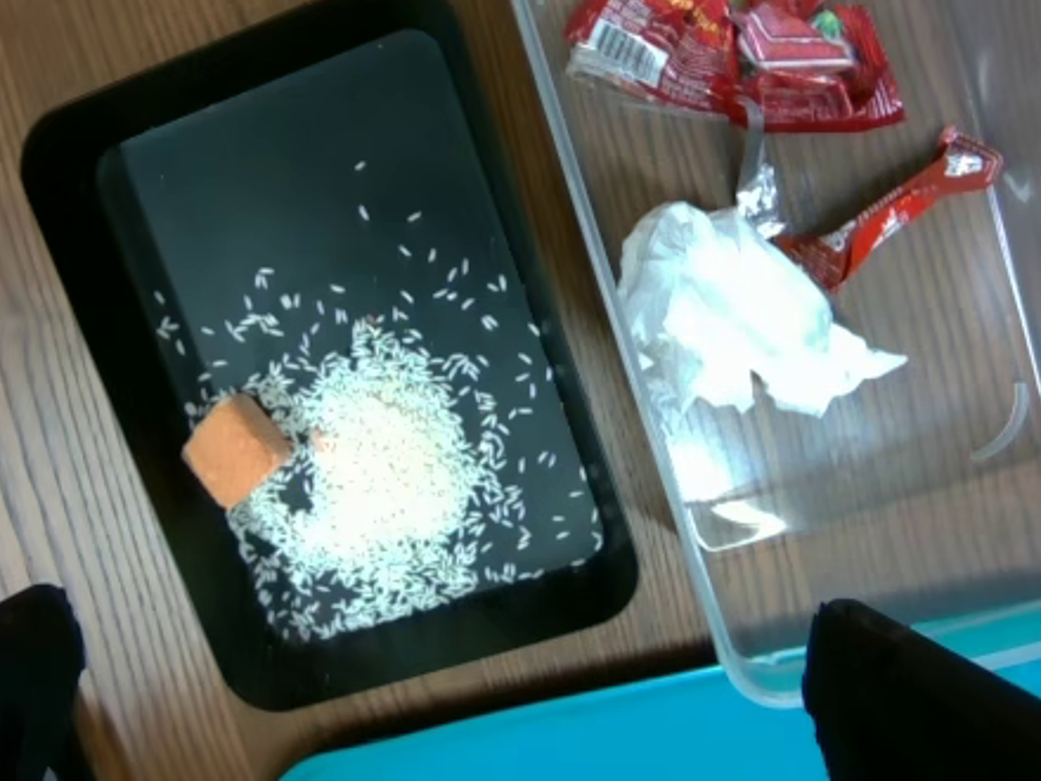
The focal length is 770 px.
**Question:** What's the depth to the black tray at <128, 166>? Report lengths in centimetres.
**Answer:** 34.0

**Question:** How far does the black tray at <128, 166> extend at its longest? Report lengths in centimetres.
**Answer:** 27.7

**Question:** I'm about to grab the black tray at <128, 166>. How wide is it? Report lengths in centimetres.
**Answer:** 19.0

